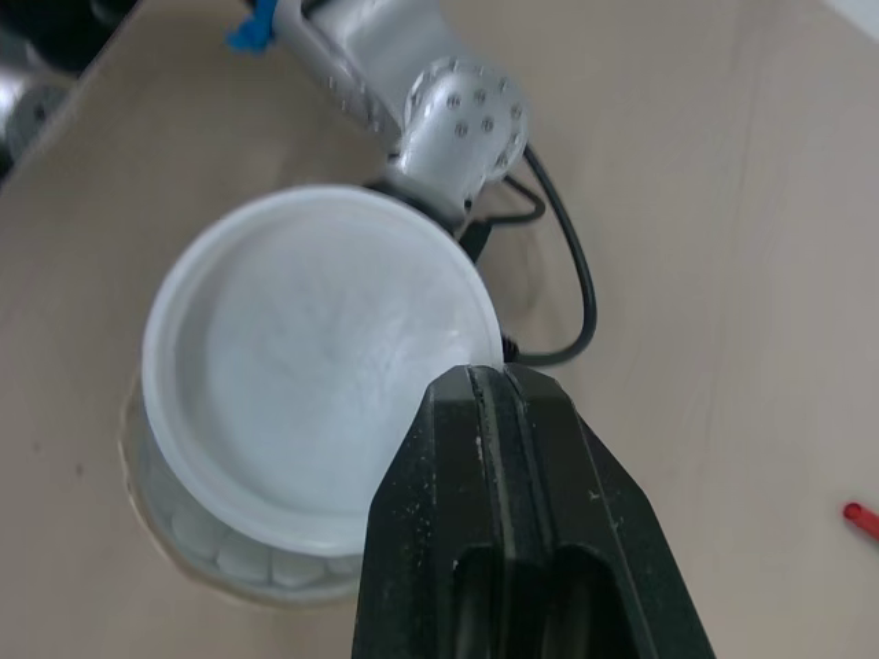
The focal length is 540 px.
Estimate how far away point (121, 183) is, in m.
0.24
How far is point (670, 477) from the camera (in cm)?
30.8
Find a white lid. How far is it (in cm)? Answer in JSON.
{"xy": [304, 326], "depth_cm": 10.4}
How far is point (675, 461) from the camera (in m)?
0.31
